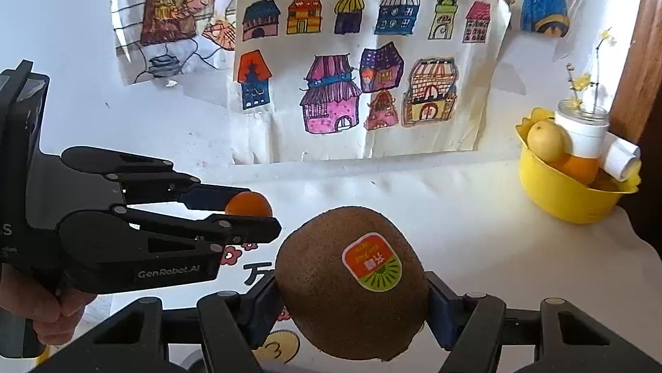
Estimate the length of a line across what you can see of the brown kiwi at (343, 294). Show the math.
Real size ≈ 4.8 cm
Edges: (296, 326), (412, 248)
Size in pixels = √((412 − 296)² + (326 − 248)²) = 140 px
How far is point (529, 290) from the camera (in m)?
0.39
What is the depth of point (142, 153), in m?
0.46
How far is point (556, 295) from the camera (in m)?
0.38
